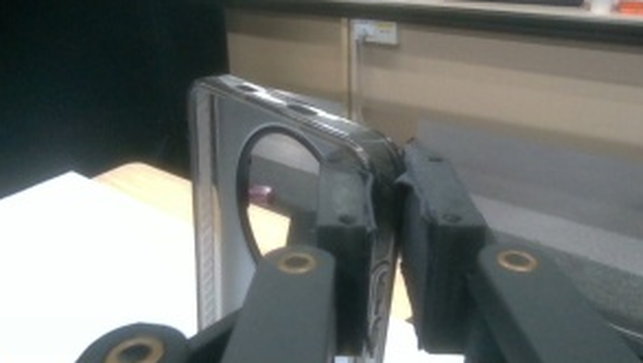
**Tell me if point column 66, row 71 is nearer to the camera than 1 m.**
no

**Tell me if point column 145, row 114 is nearer to the camera than 0.73 m.**
no

**Tell me if point column 95, row 90 is nearer to the camera than 2 m.**
yes

